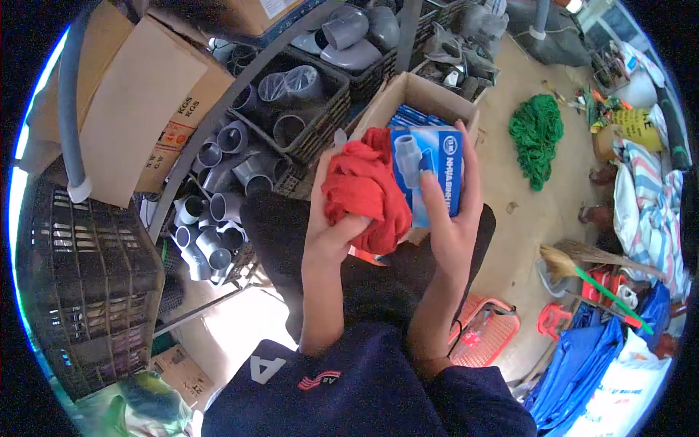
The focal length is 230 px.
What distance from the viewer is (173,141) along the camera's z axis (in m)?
0.23

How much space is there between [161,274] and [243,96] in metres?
1.18

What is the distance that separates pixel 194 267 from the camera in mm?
701

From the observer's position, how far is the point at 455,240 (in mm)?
207

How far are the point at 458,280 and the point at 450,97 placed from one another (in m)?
0.57

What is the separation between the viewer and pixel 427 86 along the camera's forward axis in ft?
1.82

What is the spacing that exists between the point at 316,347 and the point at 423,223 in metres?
0.23

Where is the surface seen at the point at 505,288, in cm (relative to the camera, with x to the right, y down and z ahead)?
(83.3, 37.1, 101.3)

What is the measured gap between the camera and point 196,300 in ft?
3.82

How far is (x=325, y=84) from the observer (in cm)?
69.4

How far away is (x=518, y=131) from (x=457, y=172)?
118.7 cm

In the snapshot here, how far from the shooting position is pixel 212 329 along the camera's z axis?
3.719 ft

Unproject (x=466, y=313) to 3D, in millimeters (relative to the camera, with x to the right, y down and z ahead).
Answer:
(472, 391, 817)

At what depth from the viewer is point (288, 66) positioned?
2.252 ft

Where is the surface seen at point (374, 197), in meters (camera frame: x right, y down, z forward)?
(0.015, -0.021, 0.183)

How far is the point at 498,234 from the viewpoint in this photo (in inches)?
40.85
